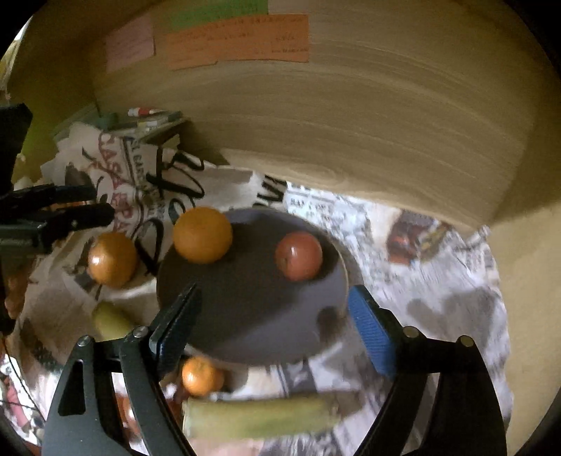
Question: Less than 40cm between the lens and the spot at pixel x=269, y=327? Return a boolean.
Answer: true

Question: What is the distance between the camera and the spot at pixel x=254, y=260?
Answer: 23.9cm or so.

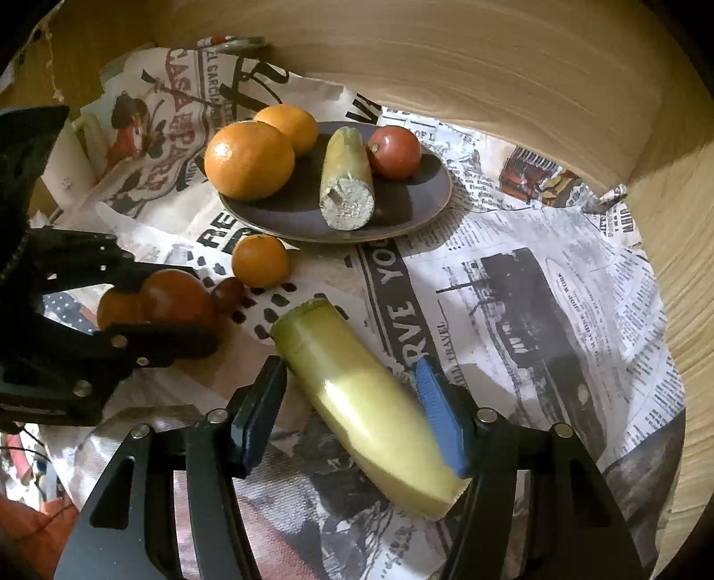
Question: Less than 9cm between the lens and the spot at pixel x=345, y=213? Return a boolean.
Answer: false

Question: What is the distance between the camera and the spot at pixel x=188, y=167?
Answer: 24.3cm or so.

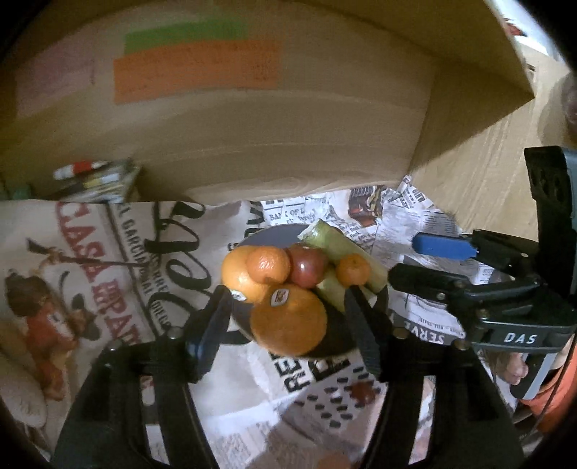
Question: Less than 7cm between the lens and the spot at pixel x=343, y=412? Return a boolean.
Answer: false

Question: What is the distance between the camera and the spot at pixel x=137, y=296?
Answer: 20.7cm or so.

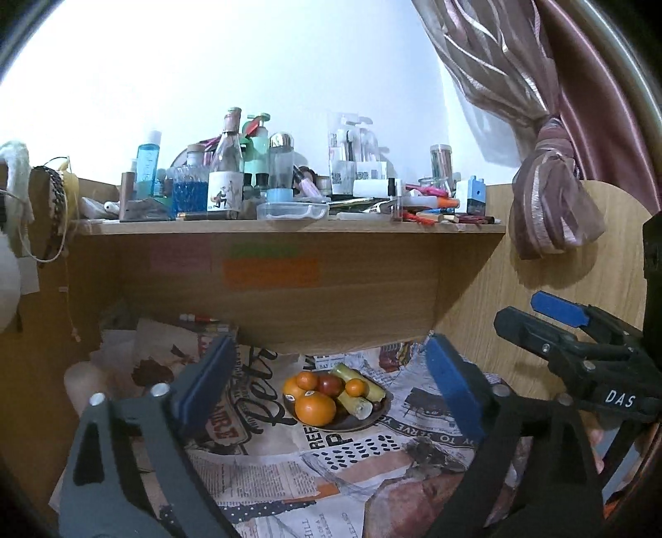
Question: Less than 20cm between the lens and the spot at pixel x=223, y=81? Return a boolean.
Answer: false

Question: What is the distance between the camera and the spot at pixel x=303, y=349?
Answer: 57.4cm or so.

